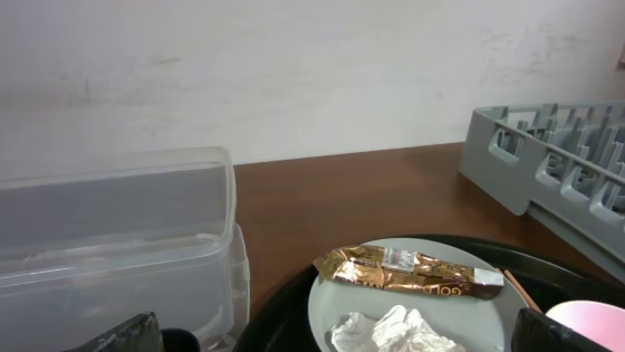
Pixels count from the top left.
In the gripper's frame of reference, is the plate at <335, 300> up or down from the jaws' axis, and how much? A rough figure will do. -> down 15 cm
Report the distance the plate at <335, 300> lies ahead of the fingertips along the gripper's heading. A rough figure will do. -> 19 cm
